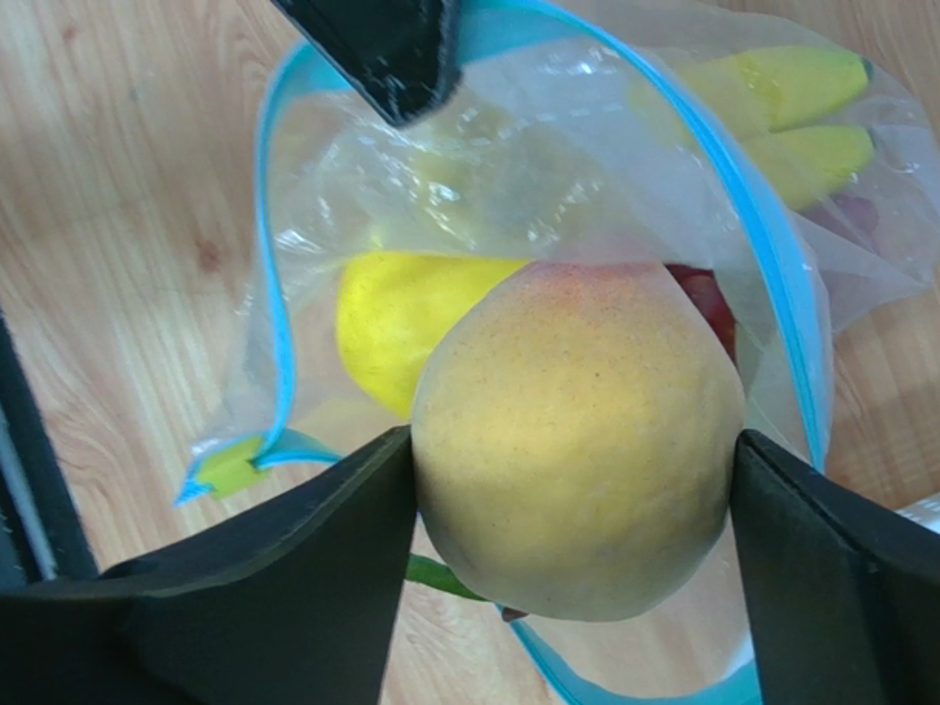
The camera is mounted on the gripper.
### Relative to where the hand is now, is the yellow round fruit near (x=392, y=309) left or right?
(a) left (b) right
a

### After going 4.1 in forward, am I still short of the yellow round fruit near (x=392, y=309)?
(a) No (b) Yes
a

